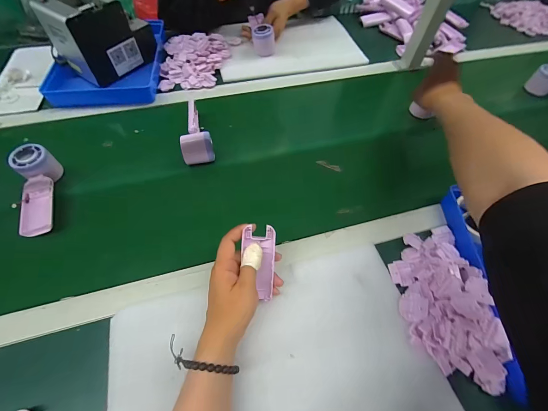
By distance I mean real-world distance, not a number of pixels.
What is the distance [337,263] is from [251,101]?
1.541 feet

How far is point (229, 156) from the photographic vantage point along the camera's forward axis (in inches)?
27.23

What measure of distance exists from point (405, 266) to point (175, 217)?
0.47 meters

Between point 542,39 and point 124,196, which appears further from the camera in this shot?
point 542,39

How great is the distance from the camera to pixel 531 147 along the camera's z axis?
286mm

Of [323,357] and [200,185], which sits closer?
[323,357]

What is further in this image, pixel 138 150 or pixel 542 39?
pixel 542 39

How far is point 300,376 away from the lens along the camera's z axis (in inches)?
13.42

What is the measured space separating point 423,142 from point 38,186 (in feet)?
2.47

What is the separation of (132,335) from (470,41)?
1.41 m

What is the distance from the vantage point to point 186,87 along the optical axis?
2.131 ft

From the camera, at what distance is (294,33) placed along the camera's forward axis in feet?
2.57

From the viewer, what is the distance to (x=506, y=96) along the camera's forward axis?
114.4 cm

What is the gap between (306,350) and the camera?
35.5 centimetres

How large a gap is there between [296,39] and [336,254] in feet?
2.12

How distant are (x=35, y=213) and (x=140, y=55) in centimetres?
44.9

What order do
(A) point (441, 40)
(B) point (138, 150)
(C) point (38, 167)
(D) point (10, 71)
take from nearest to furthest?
(C) point (38, 167), (B) point (138, 150), (D) point (10, 71), (A) point (441, 40)

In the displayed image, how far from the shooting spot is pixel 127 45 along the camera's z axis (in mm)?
628

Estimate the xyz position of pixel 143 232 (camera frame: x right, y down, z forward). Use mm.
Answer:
(-264, 54, 544)

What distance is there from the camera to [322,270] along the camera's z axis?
0.41 m

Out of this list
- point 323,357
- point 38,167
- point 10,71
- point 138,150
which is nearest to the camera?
point 323,357

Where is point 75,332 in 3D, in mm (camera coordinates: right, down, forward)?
(-273, 174, 370)

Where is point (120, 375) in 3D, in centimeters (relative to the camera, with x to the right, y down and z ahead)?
(-18.7, 20.7, 32.9)
